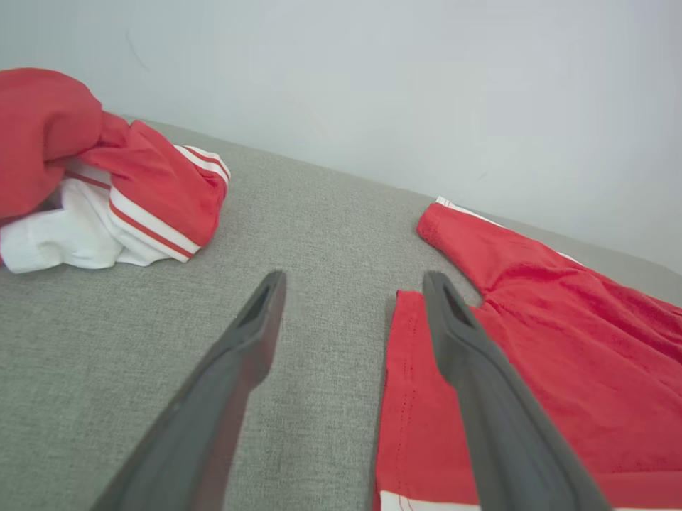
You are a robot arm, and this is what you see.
Q1. What's the depth of the spot at (324, 140) in this frame? Report lengths in m. Digits only.
A1. 0.542

Q2. Judge whether the spot at (2, 431) lies more than 0.3 m away from the camera. Write 1 for yes and 0 for no.
A2. 0

Q3. In three-dimensional space, how far apart are the spot at (329, 201) and the spot at (2, 431)? Report lengths in m. Digits only.
A3. 0.261

Q4. Range to the spot at (185, 278)? Report lengths in m. Digits only.
A4. 0.212

